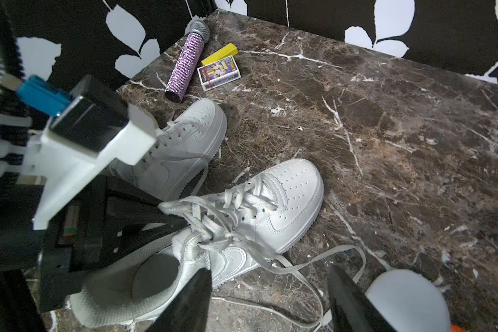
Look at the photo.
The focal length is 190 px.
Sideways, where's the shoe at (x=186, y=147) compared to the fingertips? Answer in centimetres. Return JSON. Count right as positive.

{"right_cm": -12.4}

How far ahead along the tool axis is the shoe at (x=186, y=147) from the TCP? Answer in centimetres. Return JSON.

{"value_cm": 20.4}

